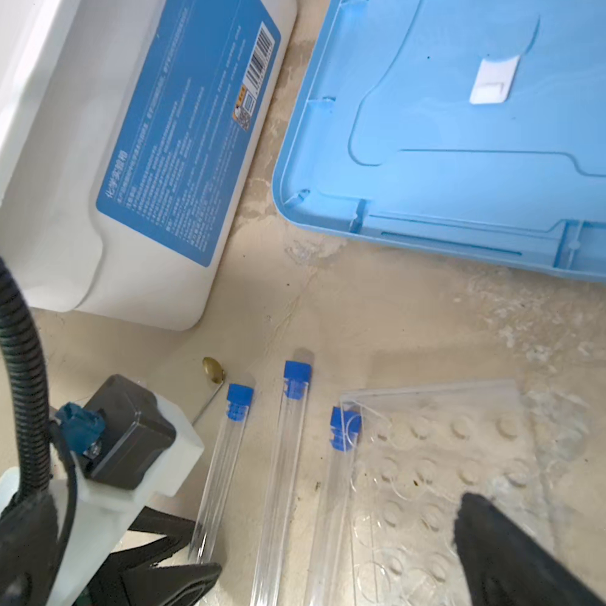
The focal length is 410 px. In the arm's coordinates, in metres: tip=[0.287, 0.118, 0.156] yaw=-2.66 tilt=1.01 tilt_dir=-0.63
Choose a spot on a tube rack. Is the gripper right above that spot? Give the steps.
Tube rack: at (437, 454)
Going straight down, the gripper lands at: (417, 496)
Error right in the picture: about 0.011 m
Error up in the picture: about 0.018 m
Picture right, in the arm's axes = (cos(yaw), sin(yaw)) = (cos(-2.66), sin(-2.66)) = (-0.886, -0.463)
Picture up, in the arm's axes = (-sin(yaw), cos(yaw)) = (0.463, -0.886)
Move = error right * picture right + error up * picture up = 0.011 * (-0.886, -0.463) + 0.018 * (0.463, -0.886) = (-0.001, -0.021) m
Target = tip + move = (0.287, 0.118) + (-0.001, -0.021) = (0.286, 0.097) m
Distance to move = sqrt((-0.001)^2 + (-0.021)^2) = 0.021 m
Lined up (within 0.02 m)? 0.021 >= 0.02, so no
